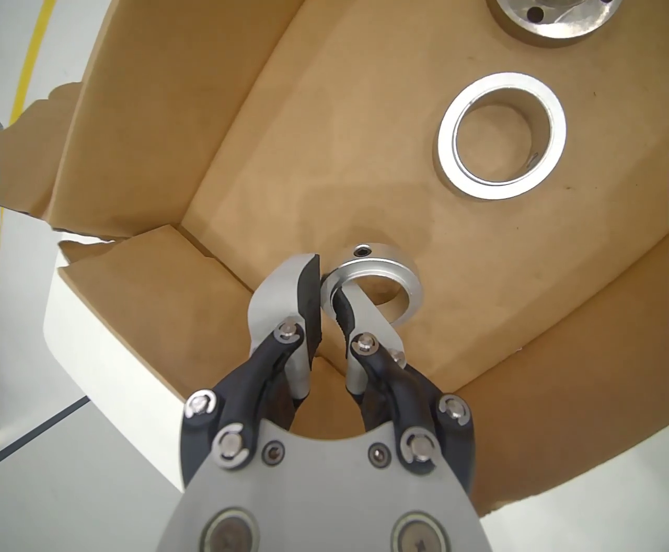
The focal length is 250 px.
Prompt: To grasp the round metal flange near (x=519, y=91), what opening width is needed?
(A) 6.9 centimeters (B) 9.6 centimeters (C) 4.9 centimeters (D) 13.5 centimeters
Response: C

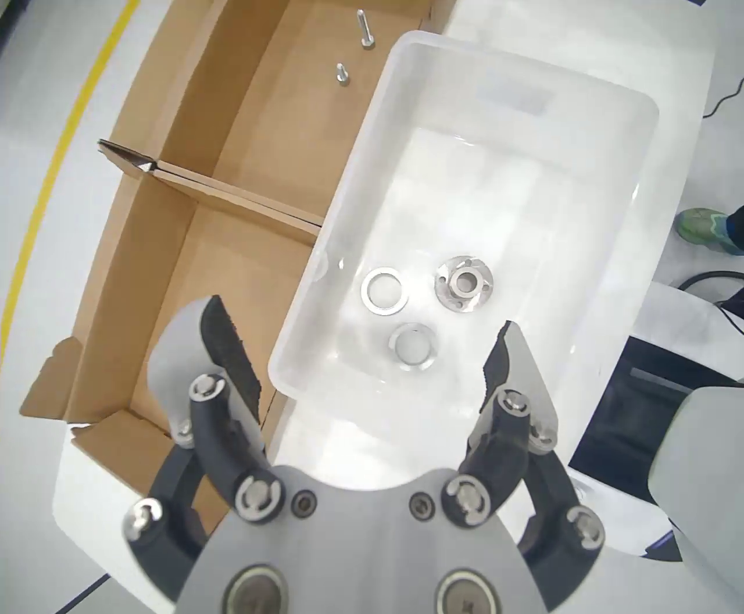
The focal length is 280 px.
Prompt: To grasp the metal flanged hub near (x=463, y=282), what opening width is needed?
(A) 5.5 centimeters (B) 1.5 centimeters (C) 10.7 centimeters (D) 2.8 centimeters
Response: A

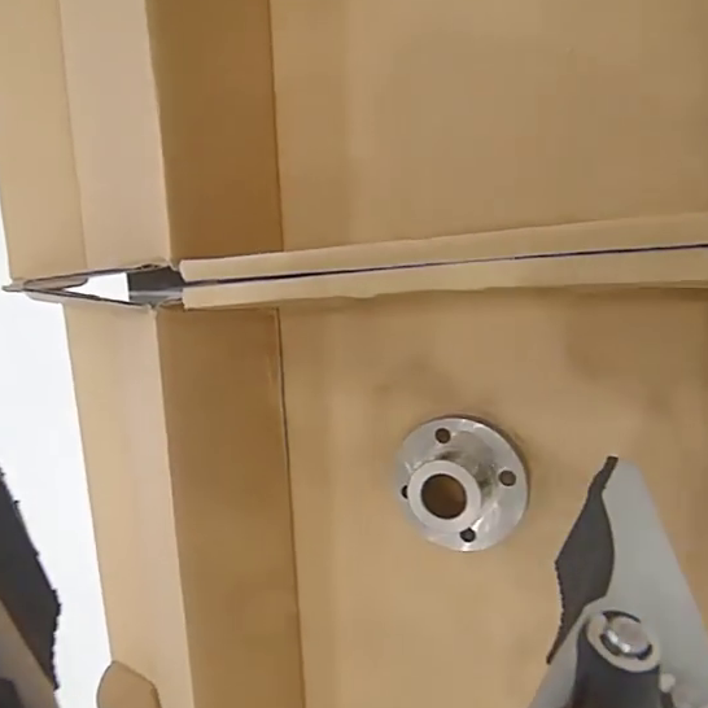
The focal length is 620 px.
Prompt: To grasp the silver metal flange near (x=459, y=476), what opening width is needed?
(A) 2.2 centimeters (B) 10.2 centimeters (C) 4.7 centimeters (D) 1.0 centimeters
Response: C

